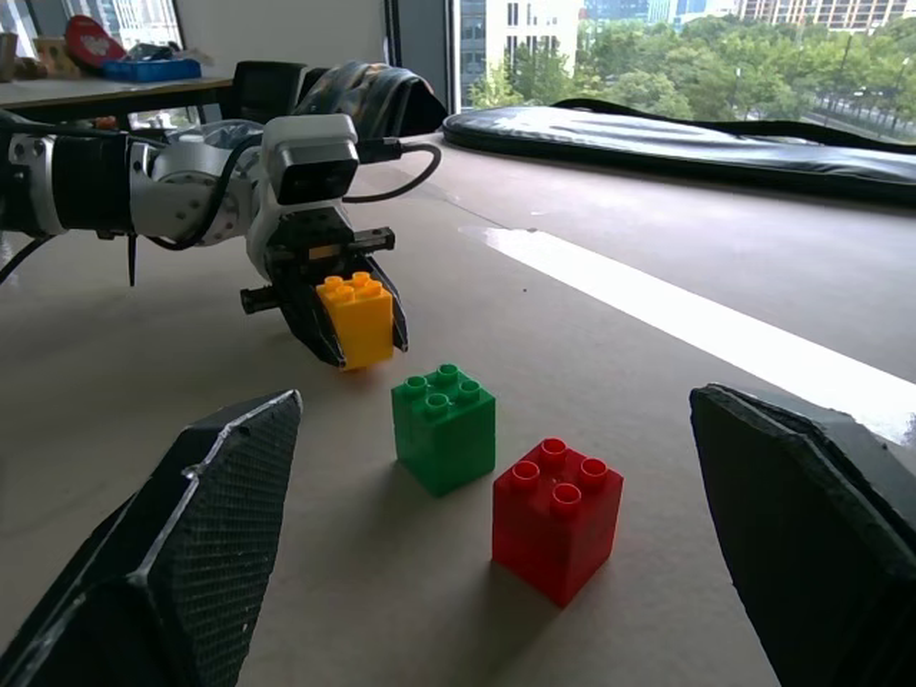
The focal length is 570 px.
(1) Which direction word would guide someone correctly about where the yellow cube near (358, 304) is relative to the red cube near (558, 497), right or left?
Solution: left
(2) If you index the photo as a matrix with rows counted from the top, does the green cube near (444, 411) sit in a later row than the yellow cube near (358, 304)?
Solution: yes
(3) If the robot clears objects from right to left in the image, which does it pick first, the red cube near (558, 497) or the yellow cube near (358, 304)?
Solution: the red cube
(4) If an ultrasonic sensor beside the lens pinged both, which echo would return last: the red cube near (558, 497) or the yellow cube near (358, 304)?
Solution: the yellow cube
